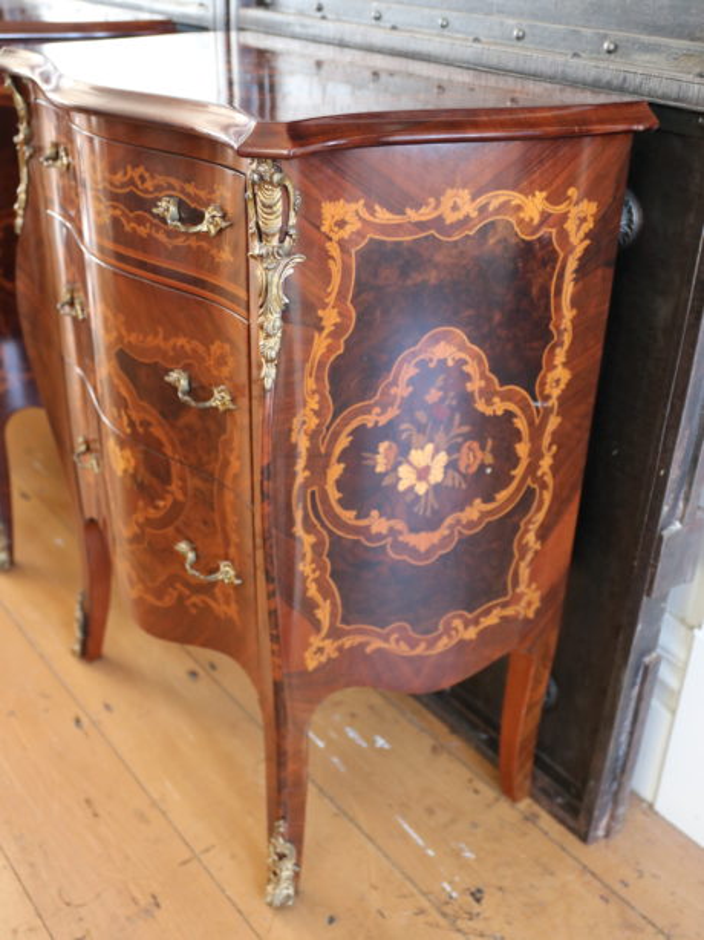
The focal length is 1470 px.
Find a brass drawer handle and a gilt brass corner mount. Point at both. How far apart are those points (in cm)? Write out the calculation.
Brass drawer handle: pixel (205, 224), depth: about 146.3 cm
Gilt brass corner mount: pixel (271, 251), depth: about 139.9 cm
Gap across the image: about 7.8 cm
Depth gap = 146.3 - 139.9 = 6.4 cm
Distance = sqrt(gap across the image^2 + depth gap^2) = sqrt(7.8^2 + 6.4^2) = 10.1 cm
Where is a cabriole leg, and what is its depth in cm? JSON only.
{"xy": [286, 799], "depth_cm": 172.7}
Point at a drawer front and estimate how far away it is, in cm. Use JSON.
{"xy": [181, 550], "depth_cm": 170.1}
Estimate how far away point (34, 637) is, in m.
2.27
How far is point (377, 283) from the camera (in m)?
1.46
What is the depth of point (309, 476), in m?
1.52
